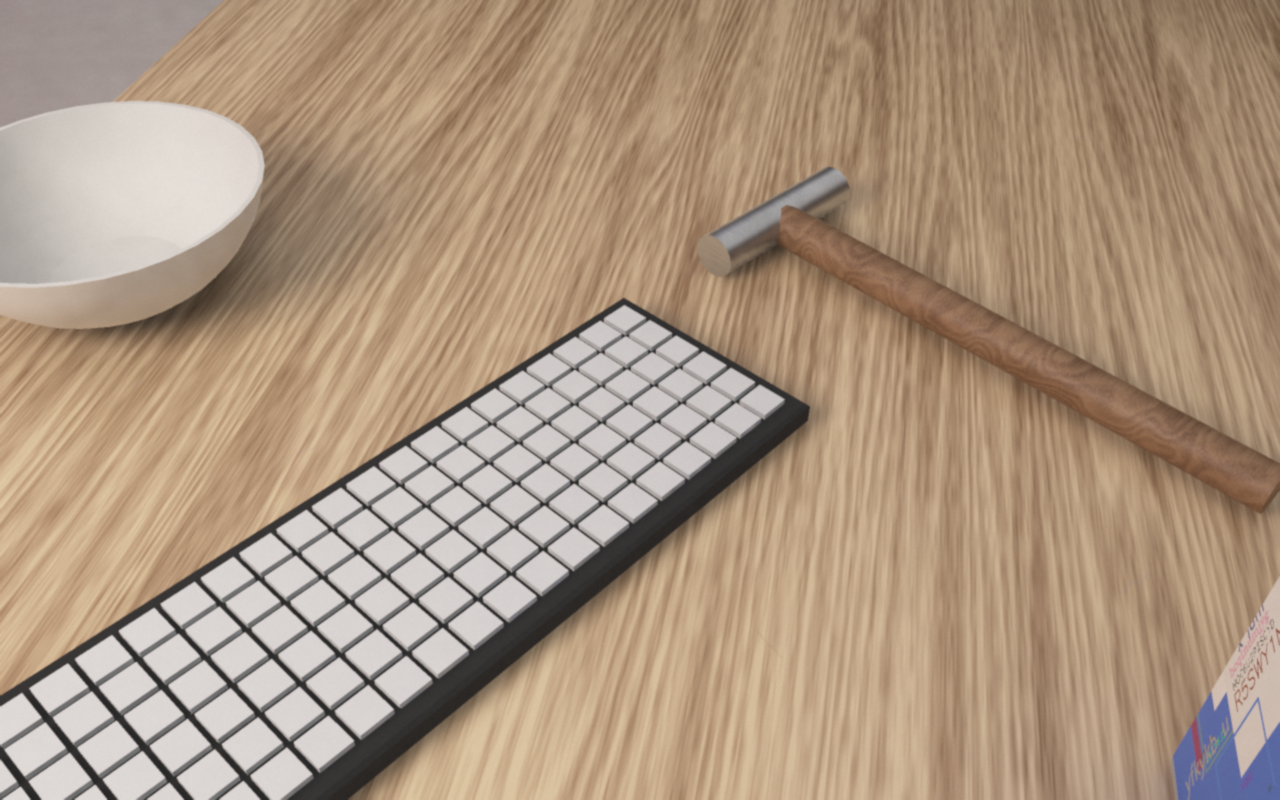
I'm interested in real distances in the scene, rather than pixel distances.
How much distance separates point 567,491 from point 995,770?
0.217 meters

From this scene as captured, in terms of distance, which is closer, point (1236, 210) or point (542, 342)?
point (542, 342)

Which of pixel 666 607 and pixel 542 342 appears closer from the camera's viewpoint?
pixel 666 607

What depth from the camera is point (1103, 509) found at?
563 mm

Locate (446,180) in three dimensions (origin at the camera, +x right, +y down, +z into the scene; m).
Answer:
(-0.126, -0.143, 0.771)

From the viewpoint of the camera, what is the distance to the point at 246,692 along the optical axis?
46.2cm

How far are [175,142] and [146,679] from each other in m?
0.377

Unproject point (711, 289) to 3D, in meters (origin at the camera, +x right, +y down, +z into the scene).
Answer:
(0.042, -0.064, 0.687)

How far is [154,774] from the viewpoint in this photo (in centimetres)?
43.6

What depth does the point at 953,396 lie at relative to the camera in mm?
621

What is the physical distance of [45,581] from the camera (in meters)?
0.523

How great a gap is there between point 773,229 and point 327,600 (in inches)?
13.63

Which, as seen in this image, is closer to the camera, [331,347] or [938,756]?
[938,756]

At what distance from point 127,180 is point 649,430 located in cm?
38.1

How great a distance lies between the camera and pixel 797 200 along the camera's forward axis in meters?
0.713

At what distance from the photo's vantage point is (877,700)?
483 mm

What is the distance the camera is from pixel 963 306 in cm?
63.7
